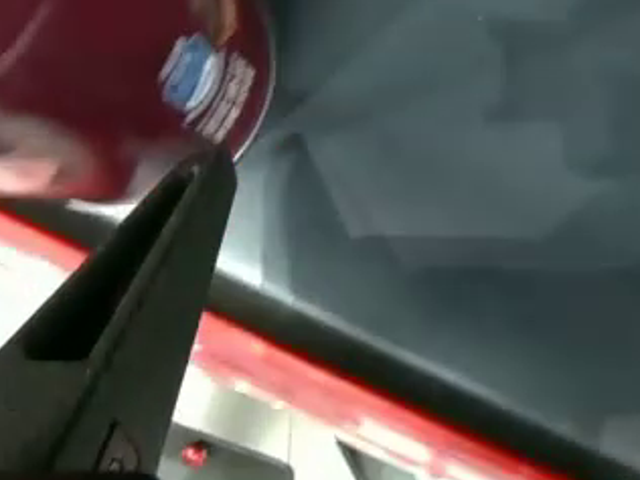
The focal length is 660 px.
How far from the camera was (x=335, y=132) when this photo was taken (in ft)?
0.520

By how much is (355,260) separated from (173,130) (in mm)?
51

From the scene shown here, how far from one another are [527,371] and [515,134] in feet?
0.181

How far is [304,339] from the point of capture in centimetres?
15.9

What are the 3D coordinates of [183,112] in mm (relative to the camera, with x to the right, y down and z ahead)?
(-25, -24, 128)

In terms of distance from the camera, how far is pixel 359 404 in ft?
0.522

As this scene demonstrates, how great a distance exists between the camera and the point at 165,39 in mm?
114

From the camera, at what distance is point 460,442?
0.502ft

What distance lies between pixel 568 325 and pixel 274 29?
0.322 ft

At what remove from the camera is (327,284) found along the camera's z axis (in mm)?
157

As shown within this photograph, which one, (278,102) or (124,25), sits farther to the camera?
(278,102)

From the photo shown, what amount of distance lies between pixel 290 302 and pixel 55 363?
75 millimetres

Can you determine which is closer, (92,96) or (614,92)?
(92,96)

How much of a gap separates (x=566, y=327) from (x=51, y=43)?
0.117 meters

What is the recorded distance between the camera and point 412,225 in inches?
6.12

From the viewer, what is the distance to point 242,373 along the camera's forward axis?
17.5cm

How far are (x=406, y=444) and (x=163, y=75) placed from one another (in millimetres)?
100

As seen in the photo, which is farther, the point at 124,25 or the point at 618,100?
the point at 618,100

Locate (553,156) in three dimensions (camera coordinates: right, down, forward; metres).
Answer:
(0.056, -0.020, 0.153)

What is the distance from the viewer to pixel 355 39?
0.523ft

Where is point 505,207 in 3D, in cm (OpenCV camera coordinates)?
(4.4, -0.7, 15.3)
